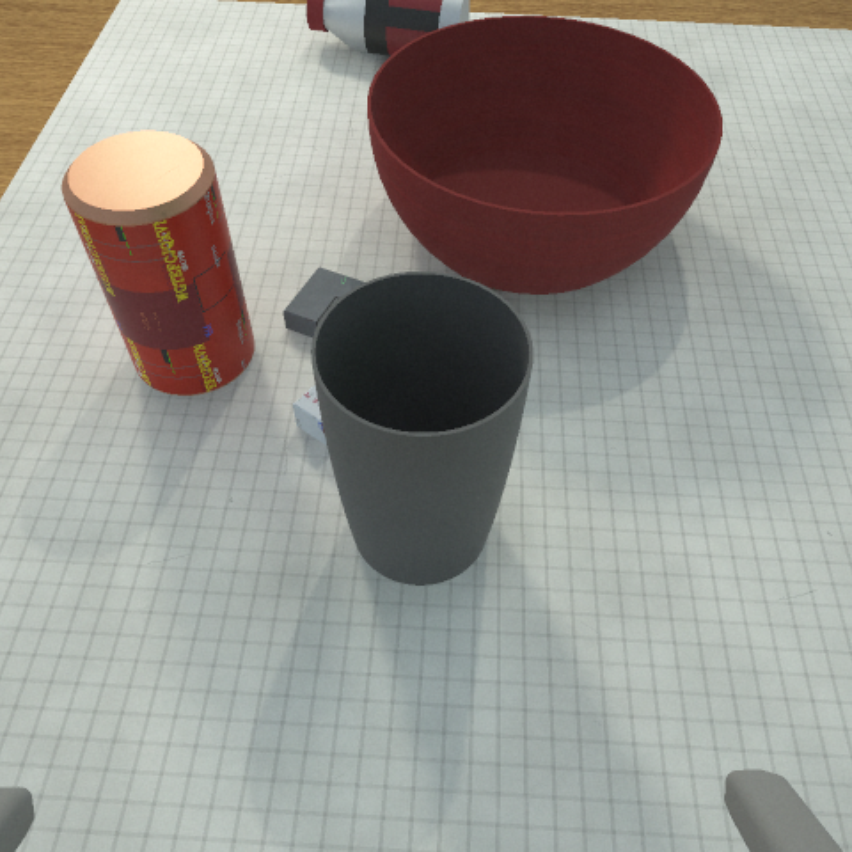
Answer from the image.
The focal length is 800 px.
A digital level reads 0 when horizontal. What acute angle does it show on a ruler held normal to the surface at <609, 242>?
8°
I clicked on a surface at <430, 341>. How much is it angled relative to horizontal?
88°
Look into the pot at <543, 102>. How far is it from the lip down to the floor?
0.080 metres
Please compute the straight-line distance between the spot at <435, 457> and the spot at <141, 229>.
0.169 metres
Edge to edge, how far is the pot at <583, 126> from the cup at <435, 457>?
0.100 metres
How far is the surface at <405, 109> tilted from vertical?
15°
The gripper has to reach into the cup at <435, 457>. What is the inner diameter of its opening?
0.077 metres
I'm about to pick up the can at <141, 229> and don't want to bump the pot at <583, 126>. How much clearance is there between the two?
0.097 metres
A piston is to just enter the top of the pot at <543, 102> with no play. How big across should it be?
0.199 metres
